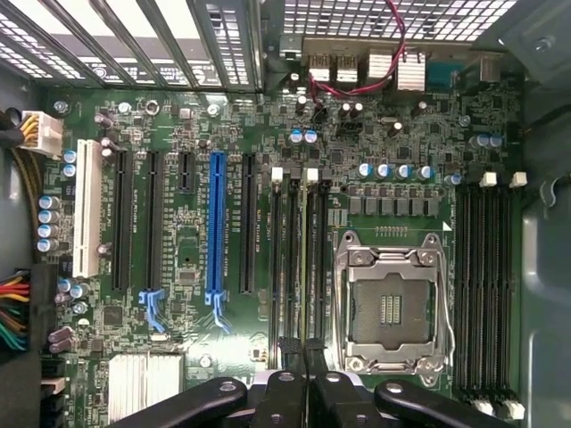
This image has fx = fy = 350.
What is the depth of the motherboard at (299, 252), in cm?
23.4
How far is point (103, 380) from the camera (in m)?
0.228
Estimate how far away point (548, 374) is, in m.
0.217
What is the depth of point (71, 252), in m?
0.229
